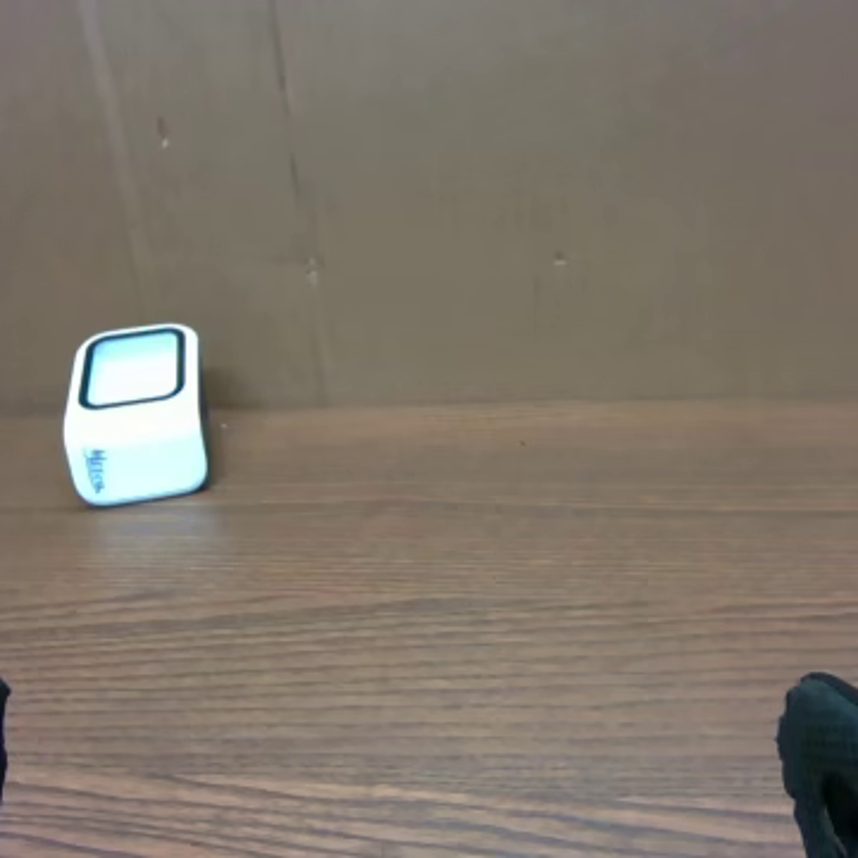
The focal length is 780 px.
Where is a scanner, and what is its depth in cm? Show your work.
Location: (137, 415)
Opposite edges: (63, 423), (203, 407)
Apparent span = √((203 − 63)² + (423 − 407)²) = 141 px
Real span ≈ 9.2 cm
Depth = focal length × real span ÷ apparent span = 780 × 9.2 ÷ 141 = 50.9 cm
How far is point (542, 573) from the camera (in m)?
0.424
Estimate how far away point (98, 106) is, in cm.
58.2
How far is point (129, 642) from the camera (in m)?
0.399
